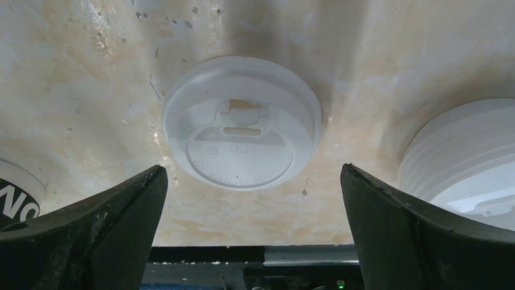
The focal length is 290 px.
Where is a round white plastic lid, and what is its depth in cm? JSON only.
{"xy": [242, 117], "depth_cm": 14.7}
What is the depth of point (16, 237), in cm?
5.9
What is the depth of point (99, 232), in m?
0.085
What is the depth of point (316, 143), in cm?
17.3
